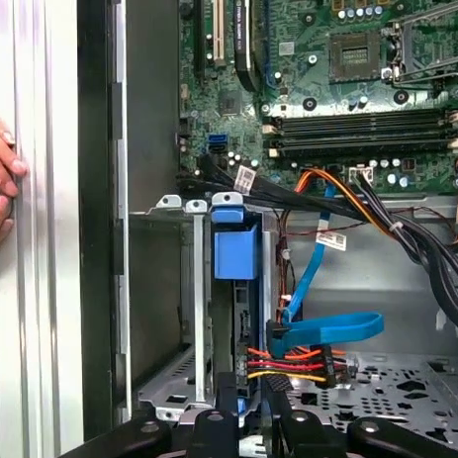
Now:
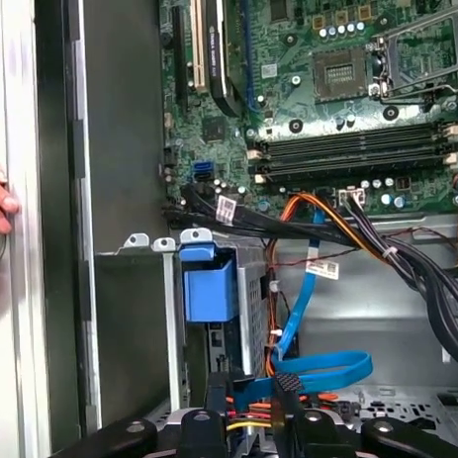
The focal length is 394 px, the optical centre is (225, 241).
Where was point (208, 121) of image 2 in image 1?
[224, 94]
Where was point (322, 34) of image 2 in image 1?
[341, 15]
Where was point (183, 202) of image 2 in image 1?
[197, 172]
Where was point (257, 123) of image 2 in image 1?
[272, 99]
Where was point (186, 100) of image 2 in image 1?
[203, 72]
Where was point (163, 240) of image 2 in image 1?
[195, 202]
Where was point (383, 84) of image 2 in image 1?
[396, 69]
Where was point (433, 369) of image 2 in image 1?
[424, 339]
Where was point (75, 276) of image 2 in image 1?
[110, 232]
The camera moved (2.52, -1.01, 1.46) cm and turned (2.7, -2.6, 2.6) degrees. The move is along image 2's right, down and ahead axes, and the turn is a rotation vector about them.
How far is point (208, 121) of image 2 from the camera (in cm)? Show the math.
Same point in image 1: (224, 94)
Lens distortion: small
With the camera's turn undone = (224, 94) rotated by (-2.7, 2.6, -2.6) degrees = (236, 115)
Shift in x = 236 - 208 = 28 px
Pixels from centre = 236 - 225 = 11 px
Depth = (focal length * move right - pixels from centre * move ahead) / shift = (394 * 2.52 - 11 * 1.46) / 28 = (992.88 - 16.06) / 28 = 976.82 / 28 = 34.9 cm
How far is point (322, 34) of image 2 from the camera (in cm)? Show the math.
Same point in image 1: (341, 15)
Lens distortion: small
With the camera's turn undone = (341, 15) rotated by (-2.7, 2.6, -2.6) degrees = (348, 31)
Shift in x = 348 - 322 = 26 px
Pixels from centre = 348 - 225 = 123 px
Depth = (focal length * move right - pixels from centre * move ahead) / shift = (394 * 2.52 - 123 * 1.46) / 26 = (992.88 - 179.58) / 26 = 813.3 / 26 = 31.3 cm
